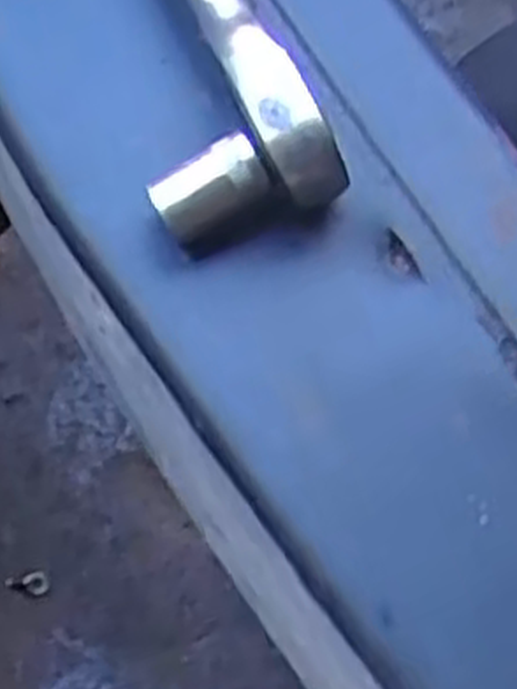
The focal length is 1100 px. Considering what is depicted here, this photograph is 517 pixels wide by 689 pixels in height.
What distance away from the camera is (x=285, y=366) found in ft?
0.836

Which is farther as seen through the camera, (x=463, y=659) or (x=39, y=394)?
(x=39, y=394)

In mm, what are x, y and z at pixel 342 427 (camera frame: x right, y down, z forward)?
(18, 19, 249)

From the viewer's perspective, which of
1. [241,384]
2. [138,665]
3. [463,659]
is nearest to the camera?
[463,659]

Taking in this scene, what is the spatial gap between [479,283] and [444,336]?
0.015 m

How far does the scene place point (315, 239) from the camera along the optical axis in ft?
0.858

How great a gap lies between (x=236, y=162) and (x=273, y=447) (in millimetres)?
65

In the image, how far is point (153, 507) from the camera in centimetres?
79.3

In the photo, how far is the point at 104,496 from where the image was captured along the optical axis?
2.606 ft

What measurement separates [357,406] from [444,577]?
4.1 cm

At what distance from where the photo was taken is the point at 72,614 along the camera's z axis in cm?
76.4

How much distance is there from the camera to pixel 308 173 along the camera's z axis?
0.803 feet

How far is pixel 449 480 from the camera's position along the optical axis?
0.243 m

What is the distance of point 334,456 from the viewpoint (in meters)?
0.247

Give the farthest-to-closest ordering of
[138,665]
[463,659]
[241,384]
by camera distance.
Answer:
1. [138,665]
2. [241,384]
3. [463,659]

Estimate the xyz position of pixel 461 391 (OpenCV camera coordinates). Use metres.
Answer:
(0.045, 0.010, 0.250)

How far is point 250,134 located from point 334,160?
20 mm

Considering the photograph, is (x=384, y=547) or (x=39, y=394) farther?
(x=39, y=394)

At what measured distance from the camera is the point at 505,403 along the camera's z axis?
0.816 feet

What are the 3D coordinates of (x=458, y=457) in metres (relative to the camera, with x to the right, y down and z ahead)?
(0.043, 0.025, 0.245)

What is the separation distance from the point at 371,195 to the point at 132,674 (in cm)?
56.8

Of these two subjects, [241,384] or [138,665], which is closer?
[241,384]

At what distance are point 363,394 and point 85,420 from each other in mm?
590
